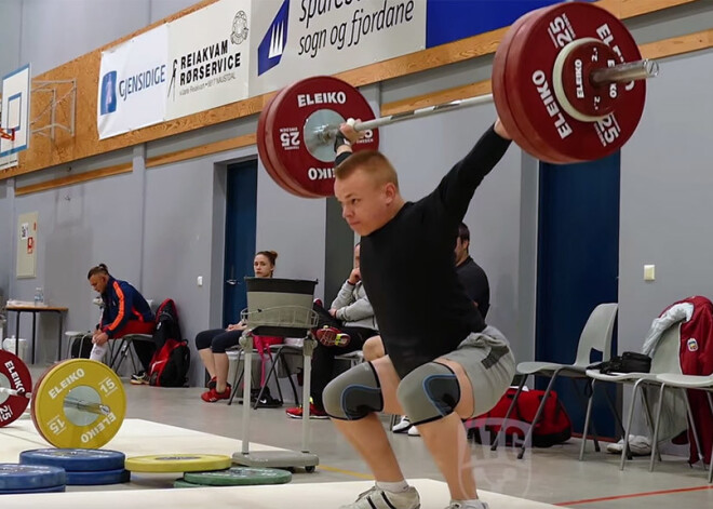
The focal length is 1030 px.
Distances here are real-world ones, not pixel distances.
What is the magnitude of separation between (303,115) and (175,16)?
6575mm

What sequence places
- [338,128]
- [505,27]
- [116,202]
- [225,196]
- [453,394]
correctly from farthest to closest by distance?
1. [116,202]
2. [225,196]
3. [505,27]
4. [338,128]
5. [453,394]

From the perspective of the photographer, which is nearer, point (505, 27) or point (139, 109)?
point (505, 27)

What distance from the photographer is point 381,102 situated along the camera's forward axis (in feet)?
25.5

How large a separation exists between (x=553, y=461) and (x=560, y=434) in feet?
1.91

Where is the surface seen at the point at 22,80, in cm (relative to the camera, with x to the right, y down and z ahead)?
(-410, -214, 1259)

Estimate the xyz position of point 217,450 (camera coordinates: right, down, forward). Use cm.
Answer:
(-68, 96, 504)

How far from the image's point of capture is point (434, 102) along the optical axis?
7.20 meters

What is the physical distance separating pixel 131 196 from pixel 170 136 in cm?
102

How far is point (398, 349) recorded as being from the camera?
302cm

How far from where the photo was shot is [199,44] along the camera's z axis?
973 cm

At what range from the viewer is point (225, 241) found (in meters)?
9.70

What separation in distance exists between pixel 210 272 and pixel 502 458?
485 centimetres

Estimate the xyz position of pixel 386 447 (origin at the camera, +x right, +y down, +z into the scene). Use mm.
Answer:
(89, 582, 3090)

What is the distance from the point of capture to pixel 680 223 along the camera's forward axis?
5508 mm

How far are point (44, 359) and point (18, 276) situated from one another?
4.70 ft

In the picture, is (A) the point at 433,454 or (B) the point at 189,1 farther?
(B) the point at 189,1

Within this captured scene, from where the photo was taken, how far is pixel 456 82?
23.1 feet

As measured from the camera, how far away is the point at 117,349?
35.1 ft

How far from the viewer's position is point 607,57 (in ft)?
9.95

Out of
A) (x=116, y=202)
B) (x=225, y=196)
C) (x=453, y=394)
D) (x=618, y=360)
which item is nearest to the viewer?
(x=453, y=394)

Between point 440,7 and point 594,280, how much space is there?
2.23 m
